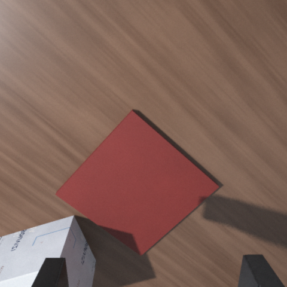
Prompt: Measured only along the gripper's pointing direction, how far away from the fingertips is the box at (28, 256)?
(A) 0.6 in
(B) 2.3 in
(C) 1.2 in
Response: B

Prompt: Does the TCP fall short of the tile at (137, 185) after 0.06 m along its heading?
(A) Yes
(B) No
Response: A

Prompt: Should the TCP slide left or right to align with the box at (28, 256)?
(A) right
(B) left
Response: B

